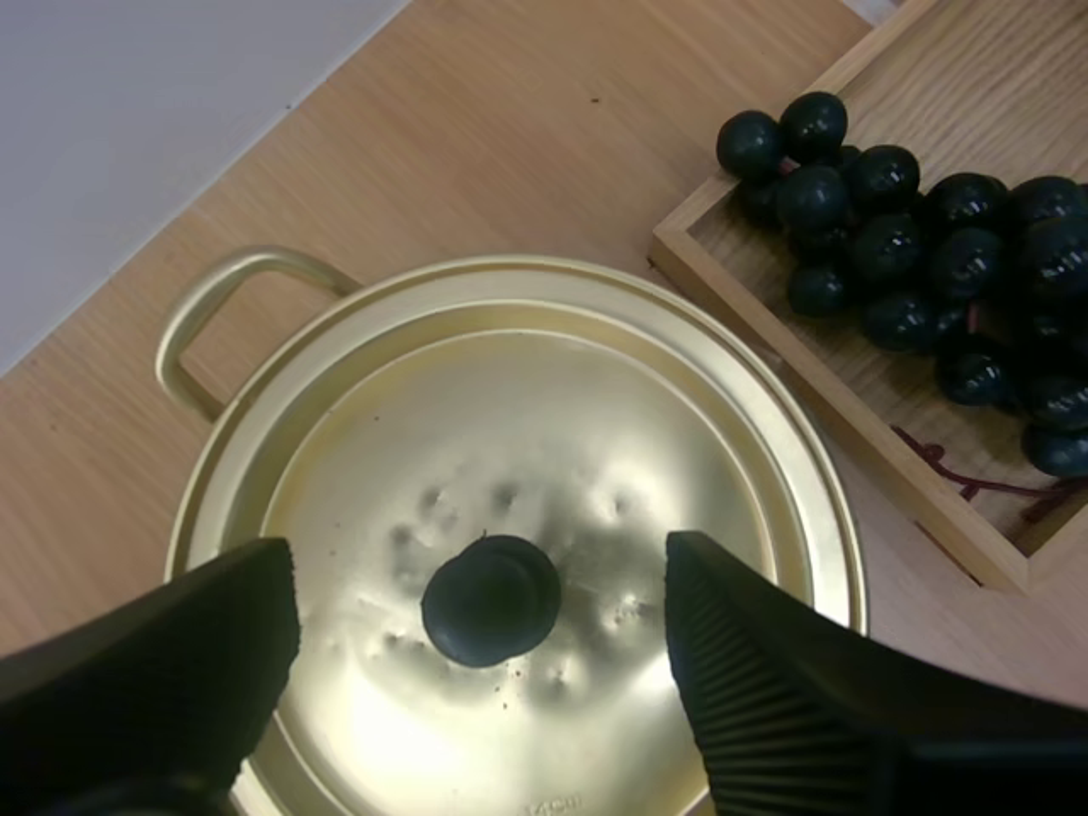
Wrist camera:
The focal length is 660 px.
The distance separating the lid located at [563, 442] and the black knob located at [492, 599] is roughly 1.8 inches.
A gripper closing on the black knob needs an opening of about 1.3 inches.
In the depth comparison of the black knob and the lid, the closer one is the black knob.
